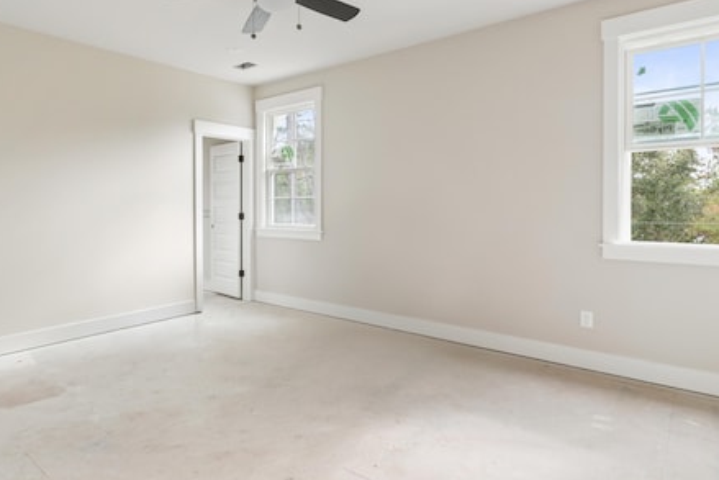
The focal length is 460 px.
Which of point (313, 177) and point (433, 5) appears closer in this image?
point (433, 5)

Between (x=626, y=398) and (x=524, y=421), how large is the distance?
2.81ft

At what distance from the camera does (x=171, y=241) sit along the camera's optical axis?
4994mm

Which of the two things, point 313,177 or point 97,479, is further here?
point 313,177

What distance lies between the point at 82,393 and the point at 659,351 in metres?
4.01

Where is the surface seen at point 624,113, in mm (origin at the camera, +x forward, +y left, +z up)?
(3615, -1912, 936)

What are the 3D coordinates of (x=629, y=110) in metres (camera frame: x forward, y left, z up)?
(3.62, -1.95, 0.96)

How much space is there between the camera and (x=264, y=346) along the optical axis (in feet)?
13.6

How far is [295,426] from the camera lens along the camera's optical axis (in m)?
2.72

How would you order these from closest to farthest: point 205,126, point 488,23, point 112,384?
point 112,384 < point 488,23 < point 205,126

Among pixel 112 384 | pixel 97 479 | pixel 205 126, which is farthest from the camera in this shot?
pixel 205 126

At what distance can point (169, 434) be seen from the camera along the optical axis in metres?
2.54

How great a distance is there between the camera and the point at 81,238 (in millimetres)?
4172

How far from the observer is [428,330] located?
4619 mm

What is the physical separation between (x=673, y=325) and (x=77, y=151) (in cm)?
506

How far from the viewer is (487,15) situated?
3873mm

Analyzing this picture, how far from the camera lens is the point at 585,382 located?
11.7 feet

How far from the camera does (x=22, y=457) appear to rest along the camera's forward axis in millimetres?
2224

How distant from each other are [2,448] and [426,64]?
433cm

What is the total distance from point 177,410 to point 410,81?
3.54 meters

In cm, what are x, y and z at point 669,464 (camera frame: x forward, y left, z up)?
(254, -149, -109)

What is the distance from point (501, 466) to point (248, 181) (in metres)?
4.50

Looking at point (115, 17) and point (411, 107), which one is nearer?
point (115, 17)
